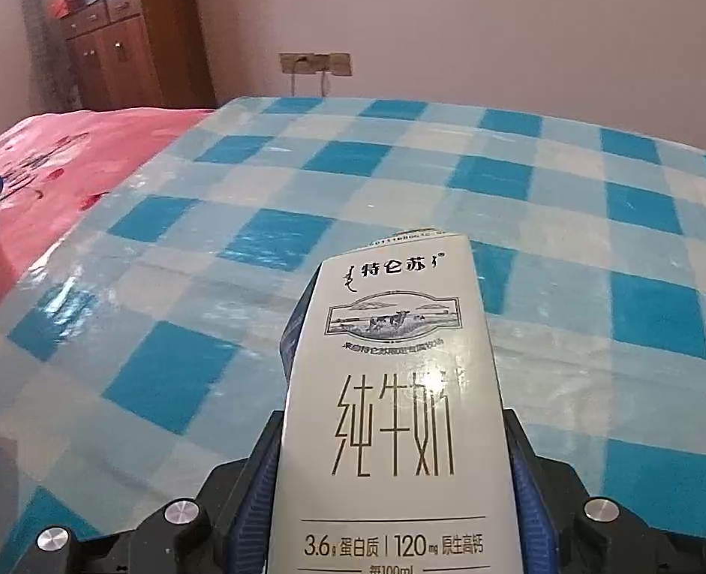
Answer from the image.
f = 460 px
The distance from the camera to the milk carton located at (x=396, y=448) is 9.6 cm.
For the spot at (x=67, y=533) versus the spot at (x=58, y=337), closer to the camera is the spot at (x=67, y=533).
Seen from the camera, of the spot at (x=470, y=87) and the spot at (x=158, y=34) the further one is the spot at (x=158, y=34).
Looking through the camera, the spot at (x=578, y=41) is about 108.2 cm away.
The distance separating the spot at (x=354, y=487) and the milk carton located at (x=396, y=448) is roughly 1.3 cm.
